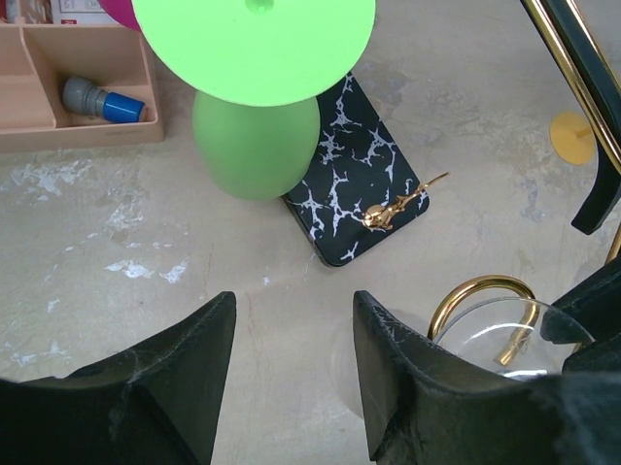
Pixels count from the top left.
- Between pixel [386, 333] and pixel [98, 337], which is nearer the lens?
- pixel [386, 333]
- how far away is pixel [10, 164] from the camera in this shot
- 13.6 in
- Say which is nearer to the lens: pixel [396, 423] or pixel [546, 189].
- pixel [396, 423]
- I want to know how far pixel [136, 188] is from the camera.
- 14.4 in
- What's the depth to pixel [412, 349]?
- 3.4 in
- Estimate how far pixel [412, 349] lies from pixel [136, 188] in the physical scene.
- 13.6 in
